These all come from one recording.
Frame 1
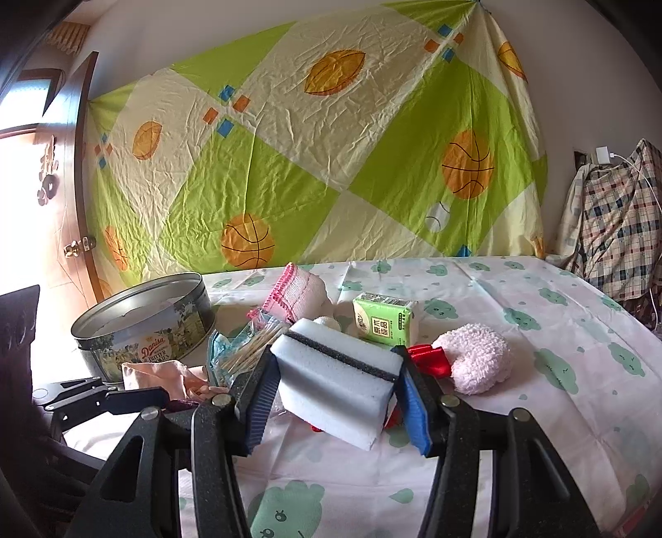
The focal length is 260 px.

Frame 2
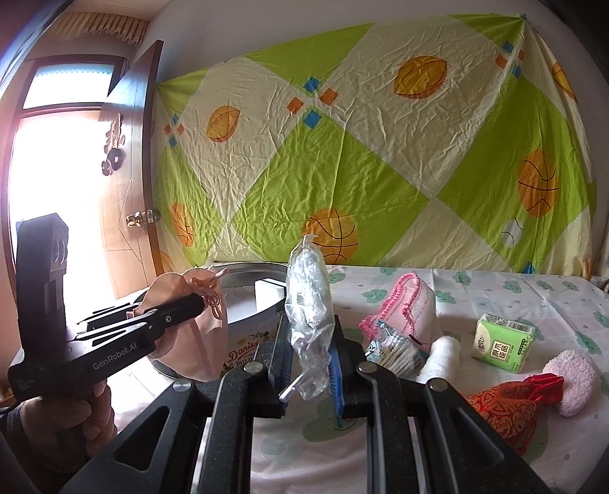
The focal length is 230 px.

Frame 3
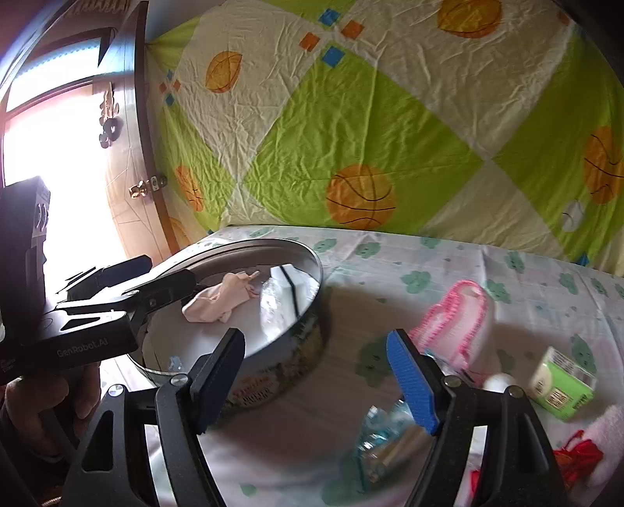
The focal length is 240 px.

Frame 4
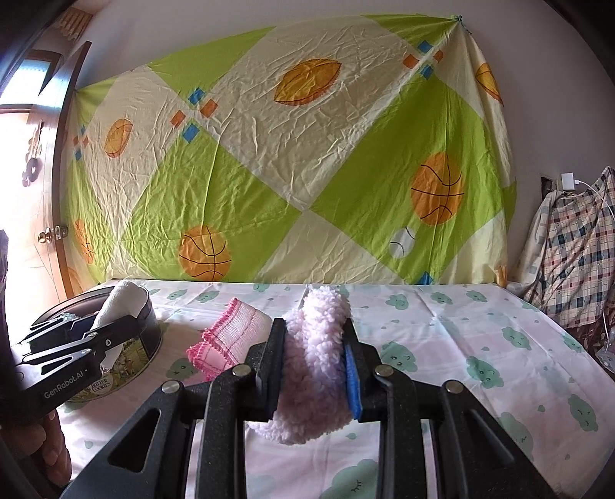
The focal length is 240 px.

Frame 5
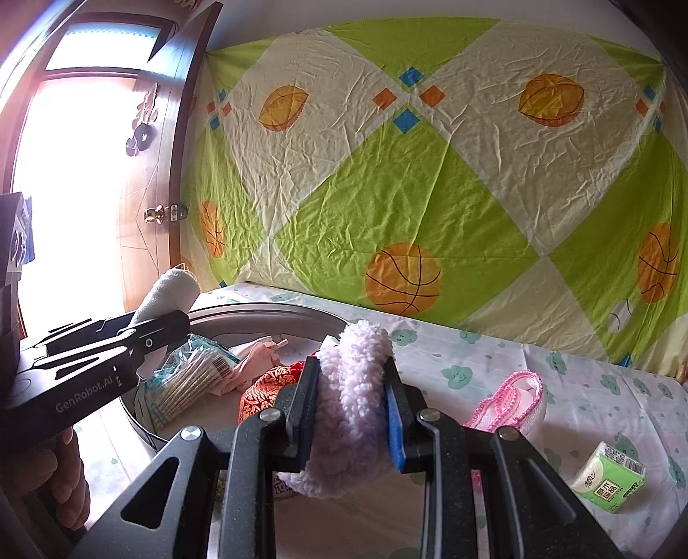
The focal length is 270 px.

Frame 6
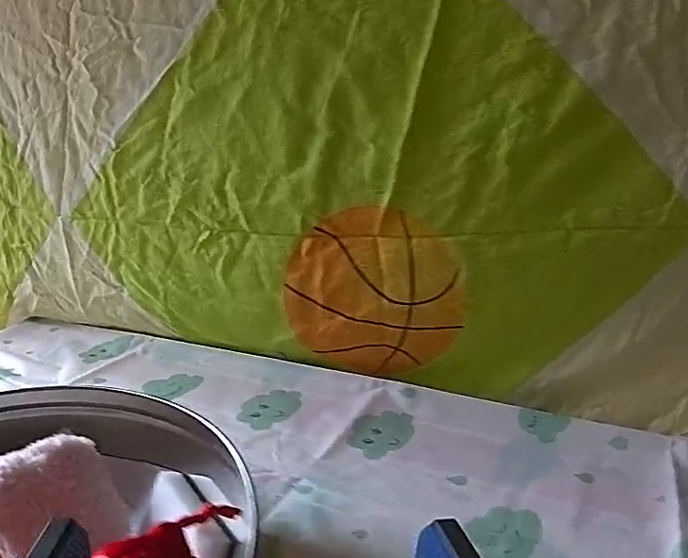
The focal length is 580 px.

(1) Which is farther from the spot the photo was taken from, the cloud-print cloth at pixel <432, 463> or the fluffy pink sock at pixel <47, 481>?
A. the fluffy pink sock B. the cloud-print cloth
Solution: B
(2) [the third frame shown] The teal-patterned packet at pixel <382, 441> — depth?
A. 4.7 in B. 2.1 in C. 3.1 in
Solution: A
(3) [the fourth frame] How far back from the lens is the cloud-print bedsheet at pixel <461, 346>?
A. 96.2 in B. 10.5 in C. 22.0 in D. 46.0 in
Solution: B
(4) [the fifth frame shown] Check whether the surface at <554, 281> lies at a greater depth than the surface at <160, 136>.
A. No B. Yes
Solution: A
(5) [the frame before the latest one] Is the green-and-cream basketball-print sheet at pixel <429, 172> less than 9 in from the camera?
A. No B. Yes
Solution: A
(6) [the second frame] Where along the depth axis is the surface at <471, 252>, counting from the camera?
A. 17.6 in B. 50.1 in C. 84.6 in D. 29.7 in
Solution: A
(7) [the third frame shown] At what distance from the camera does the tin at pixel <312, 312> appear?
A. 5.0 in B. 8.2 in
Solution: B
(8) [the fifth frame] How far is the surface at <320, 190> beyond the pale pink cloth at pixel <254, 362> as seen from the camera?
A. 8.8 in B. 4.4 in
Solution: A
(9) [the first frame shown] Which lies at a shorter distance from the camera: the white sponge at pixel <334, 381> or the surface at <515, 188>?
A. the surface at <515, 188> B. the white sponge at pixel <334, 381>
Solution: B
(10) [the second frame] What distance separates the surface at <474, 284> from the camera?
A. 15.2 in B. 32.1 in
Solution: A
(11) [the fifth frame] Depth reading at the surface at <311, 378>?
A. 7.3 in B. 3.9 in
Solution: B
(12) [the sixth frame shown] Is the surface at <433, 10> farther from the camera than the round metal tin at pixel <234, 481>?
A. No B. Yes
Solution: B
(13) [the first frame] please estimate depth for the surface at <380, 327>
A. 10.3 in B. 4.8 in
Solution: A
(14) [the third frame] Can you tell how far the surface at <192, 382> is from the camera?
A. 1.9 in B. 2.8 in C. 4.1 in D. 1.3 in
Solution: B
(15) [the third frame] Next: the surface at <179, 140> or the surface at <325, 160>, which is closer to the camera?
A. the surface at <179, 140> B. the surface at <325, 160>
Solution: B
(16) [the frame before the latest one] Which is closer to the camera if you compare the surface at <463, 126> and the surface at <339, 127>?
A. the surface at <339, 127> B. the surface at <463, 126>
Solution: B
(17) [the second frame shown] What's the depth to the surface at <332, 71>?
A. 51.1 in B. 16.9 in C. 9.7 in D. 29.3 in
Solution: B
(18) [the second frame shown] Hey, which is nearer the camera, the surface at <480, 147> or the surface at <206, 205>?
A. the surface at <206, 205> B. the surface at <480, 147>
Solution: B
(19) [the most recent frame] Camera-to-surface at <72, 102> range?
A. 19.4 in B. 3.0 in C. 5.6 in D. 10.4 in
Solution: A
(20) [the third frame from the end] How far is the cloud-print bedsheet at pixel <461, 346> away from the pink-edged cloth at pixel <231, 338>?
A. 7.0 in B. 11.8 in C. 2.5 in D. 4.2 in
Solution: B
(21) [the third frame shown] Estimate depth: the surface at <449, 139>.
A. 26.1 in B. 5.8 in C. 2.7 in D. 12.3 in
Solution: D
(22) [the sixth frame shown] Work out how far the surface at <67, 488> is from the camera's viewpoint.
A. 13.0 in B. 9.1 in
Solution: B
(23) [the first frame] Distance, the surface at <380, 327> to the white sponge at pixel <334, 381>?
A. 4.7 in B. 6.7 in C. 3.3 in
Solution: B
